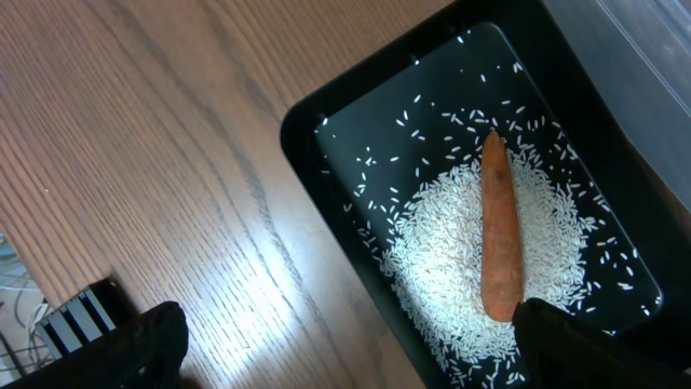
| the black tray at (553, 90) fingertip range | 23 centimetres |
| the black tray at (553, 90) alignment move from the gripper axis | Right by 14 centimetres / up by 3 centimetres |
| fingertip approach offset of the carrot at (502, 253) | 12 centimetres |
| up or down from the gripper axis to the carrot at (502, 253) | Down |
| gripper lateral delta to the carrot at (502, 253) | Right by 10 centimetres |
